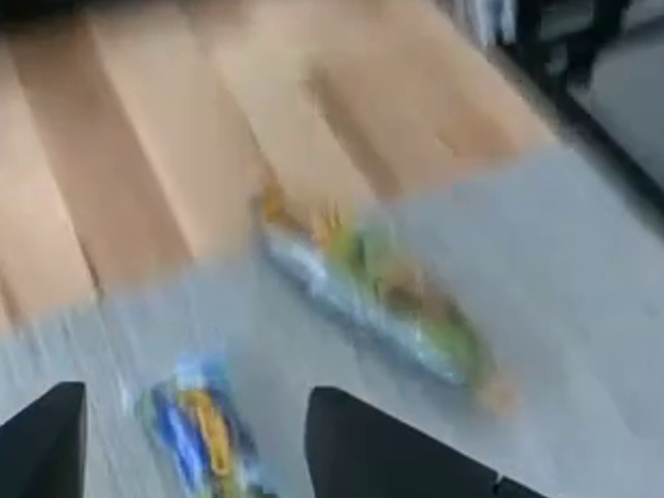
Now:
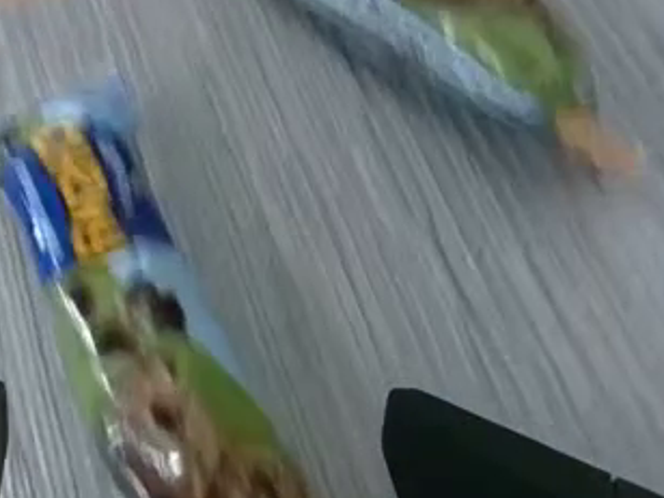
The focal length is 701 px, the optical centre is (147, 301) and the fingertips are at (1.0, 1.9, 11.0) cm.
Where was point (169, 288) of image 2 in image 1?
[271, 490]
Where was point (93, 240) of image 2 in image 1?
[224, 463]
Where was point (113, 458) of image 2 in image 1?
out of view
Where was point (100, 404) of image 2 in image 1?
out of view
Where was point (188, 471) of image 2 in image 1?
out of view
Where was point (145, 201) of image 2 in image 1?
[245, 433]
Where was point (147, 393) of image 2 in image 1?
out of view
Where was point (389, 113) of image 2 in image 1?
[377, 373]
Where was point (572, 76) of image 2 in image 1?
[481, 361]
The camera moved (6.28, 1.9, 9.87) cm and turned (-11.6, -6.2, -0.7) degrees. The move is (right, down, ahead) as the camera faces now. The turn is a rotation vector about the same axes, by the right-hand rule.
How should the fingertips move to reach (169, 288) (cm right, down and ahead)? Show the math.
Match in image 1: (271, 490)
Lens distortion: small
Without the rotation = (271, 490) rotated by (11.6, 6.2, 0.7) degrees = (344, 348)
Parallax in x = 344 − 169 = 175 px
Pixels from centre = 344 − 147 = 197 px
Depth = (focal length × move right − pixels from centre × move ahead) / parallax = (701 × 6.28 − 197 × 9.87) / 175 = (4402.28 − 1944.39) / 175 = 2457.89 / 175 = 14.0 cm
Right of the camera = (x − centre x) × depth / focal length = (169 − 147) × 14.0 / 701 = 0.4 cm
Down from the camera = (y − centre y) × depth / focal length = (288 − 301) × 14.0 / 701 = -0.3 cm
Offset = (right, down, depth) − fingertips = (0.4, -0.3, 14.0) − (1.0, 1.9, 11.0) = (-0.6, -2.2, 3.0) cm
Between the fingers? no
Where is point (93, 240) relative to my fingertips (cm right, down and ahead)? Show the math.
Match in image 1: (224, 463)
Lens distortion: small
Without the rotation = (224, 463) rotated by (11.6, 6.2, 0.7) degrees = (298, 321)
Parallax in x = 298 − 93 = 205 px
Pixels from centre = 298 − 147 = 151 px
Depth = (focal length × move right − pixels from centre × move ahead) / parallax = (701 × 6.28 − 151 × 9.87) / 205 = (4402.28 − 1490.37) / 205 = 2911.91 / 205 = 14.2 cm
Right of the camera = (x − centre x) × depth / focal length = (93 − 147) × 14.2 / 701 = -1.1 cm
Down from the camera = (y − centre y) × depth / focal length = (240 − 301) × 14.2 / 701 = -1.2 cm
Offset = (right, down, depth) − fingertips = (-1.1, -1.2, 14.2) − (1.0, 1.9, 11.0) = (-2.1, -3.1, 3.2) cm
Between the fingers? no
